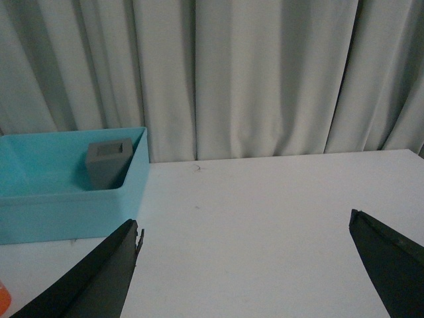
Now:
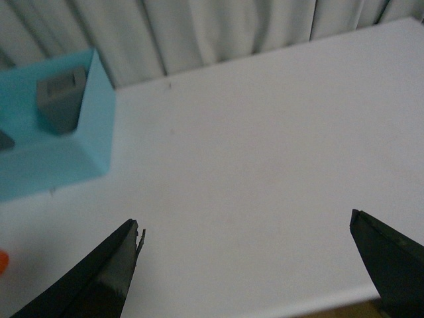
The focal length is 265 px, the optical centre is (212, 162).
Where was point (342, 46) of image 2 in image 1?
[351, 162]
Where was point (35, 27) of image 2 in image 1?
[105, 104]
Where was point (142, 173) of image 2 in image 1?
[162, 240]
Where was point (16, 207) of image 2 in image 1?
[34, 250]
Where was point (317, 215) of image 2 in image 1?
[332, 309]
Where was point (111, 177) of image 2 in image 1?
hidden
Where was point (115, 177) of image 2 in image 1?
hidden
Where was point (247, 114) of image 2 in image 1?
[266, 204]
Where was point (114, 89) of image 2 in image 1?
[149, 163]
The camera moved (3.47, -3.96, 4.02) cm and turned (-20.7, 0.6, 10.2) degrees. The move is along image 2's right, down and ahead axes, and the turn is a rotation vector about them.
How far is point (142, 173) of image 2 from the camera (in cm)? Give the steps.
Same point in image 1: (162, 240)
Lens distortion: small
Corrected for the turn = (162, 240) rotated by (20.7, -0.6, -10.2) degrees = (167, 150)
Parallax in x = 167 - 142 = 25 px
Pixels from centre = 167 - 212 = -45 px
Depth = (focal length * move right - pixels from centre * move ahead) / parallax = (265 * 3.47 - (-45) * 4.02) / 25 = (919.55 - (-180.9)) / 25 = 1100.45 / 25 = 44.0 cm
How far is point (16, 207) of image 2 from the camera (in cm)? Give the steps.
Same point in image 1: (34, 250)
Lens distortion: small
Corrected for the turn = (34, 250) rotated by (20.7, -0.6, -10.2) degrees = (52, 180)
Parallax in x = 52 - 16 = 36 px
Pixels from centre = 52 - 212 = -160 px
Depth = (focal length * move right - pixels from centre * move ahead) / parallax = (265 * 3.47 - (-160) * 4.02) / 36 = (919.55 - (-643.2)) / 36 = 1562.75 / 36 = 43.4 cm
